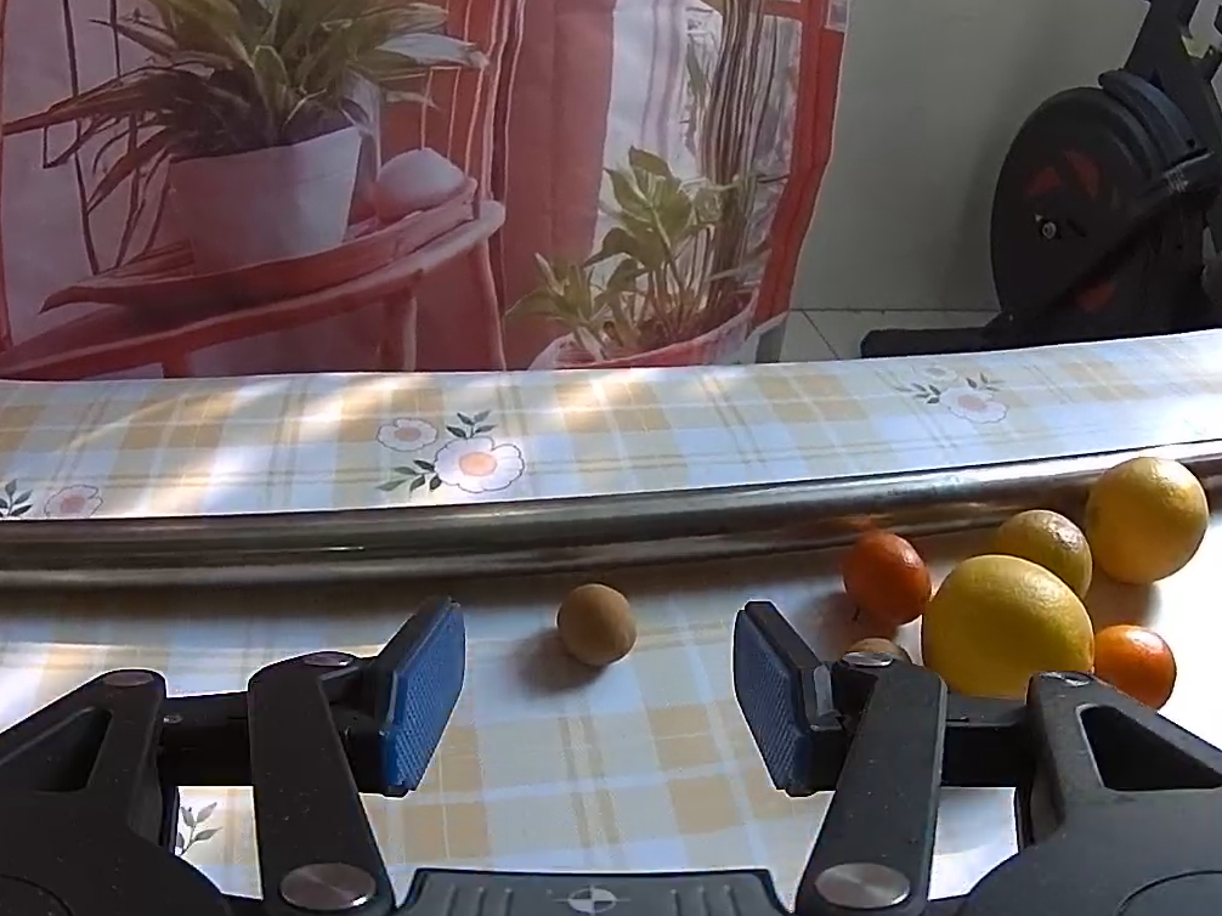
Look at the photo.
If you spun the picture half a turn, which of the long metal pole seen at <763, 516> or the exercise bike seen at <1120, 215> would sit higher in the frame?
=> the long metal pole
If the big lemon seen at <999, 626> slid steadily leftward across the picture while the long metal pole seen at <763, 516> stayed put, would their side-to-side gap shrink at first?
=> yes
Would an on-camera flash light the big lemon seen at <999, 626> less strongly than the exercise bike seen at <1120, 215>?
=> no
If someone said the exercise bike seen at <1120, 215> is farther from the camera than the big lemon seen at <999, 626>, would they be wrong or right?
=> right
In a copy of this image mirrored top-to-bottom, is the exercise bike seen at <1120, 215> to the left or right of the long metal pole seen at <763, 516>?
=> right
